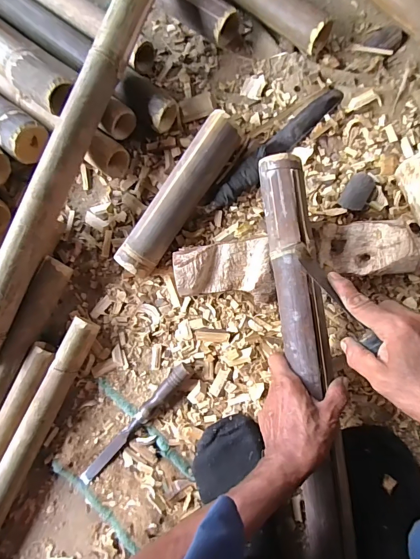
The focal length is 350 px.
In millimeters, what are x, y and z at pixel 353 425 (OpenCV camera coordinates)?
(203, 207, 495)

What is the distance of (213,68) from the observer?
1.956 feet

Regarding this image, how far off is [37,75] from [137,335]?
40.7 centimetres

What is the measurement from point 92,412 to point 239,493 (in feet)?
0.945

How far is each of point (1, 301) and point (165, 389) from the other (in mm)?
262

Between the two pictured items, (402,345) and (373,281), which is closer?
(402,345)

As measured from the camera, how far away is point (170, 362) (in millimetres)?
546

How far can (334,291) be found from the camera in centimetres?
37.8

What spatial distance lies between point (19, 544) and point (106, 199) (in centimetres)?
56.1

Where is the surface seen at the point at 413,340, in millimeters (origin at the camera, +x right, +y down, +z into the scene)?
(178, 53, 306)

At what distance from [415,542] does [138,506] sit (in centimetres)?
37.2

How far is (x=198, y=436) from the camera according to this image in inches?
20.44

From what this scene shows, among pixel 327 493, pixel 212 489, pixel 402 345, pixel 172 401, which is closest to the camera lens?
pixel 402 345

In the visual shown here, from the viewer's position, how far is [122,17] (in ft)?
1.650

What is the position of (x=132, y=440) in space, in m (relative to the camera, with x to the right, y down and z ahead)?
(-0.117, 0.244, 0.530)

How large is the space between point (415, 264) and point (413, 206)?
8.8 cm

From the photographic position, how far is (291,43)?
570 millimetres

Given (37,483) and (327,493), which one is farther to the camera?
(37,483)

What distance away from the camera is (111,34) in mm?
501

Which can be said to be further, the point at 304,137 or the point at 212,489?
the point at 304,137

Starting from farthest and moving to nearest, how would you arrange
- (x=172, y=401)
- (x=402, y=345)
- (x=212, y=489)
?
(x=172, y=401), (x=212, y=489), (x=402, y=345)

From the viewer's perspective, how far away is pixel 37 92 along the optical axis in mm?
526

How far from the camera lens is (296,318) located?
436 mm
